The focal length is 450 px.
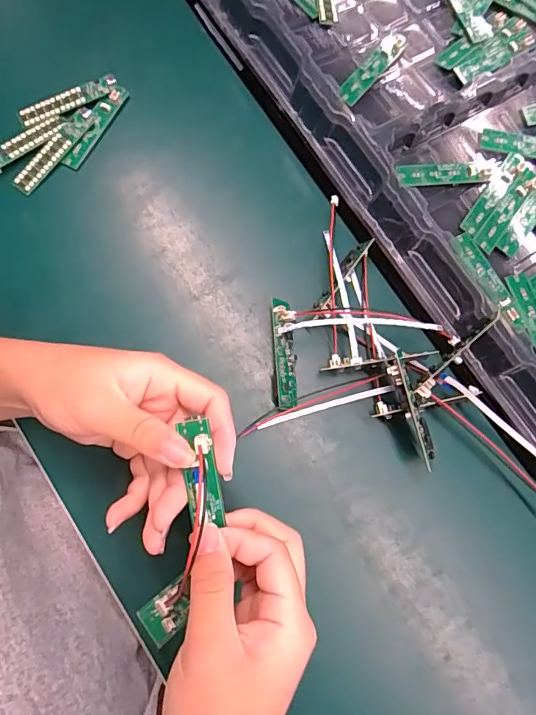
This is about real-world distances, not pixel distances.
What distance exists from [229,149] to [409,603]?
1.223ft

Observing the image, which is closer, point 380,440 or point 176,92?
point 380,440

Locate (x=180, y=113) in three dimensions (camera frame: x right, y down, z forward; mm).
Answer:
(-75, -210, 388)

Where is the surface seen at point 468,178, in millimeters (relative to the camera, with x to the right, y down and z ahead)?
(158, -141, 357)

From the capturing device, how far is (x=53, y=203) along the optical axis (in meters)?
0.360

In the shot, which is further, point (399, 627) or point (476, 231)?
point (476, 231)

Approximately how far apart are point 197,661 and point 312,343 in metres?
0.232

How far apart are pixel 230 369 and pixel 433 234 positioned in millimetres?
173

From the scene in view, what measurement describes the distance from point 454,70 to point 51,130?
0.335 meters

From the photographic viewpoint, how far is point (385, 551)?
1.033 feet

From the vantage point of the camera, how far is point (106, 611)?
11.37 inches

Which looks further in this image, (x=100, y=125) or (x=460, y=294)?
(x=100, y=125)

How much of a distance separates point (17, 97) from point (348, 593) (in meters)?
0.475

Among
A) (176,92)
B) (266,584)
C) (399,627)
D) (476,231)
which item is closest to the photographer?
(266,584)

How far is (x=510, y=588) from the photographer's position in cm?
31.3

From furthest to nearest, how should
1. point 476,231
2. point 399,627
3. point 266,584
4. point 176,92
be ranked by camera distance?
1. point 176,92
2. point 476,231
3. point 399,627
4. point 266,584

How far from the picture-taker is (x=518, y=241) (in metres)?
0.348

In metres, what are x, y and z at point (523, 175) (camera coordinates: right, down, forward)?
(0.201, -0.143, 0.356)

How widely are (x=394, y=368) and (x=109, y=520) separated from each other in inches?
7.81

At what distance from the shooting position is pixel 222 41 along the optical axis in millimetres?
394

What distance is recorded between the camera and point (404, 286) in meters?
0.352

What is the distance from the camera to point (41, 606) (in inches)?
9.39

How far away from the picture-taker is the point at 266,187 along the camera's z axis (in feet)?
1.225
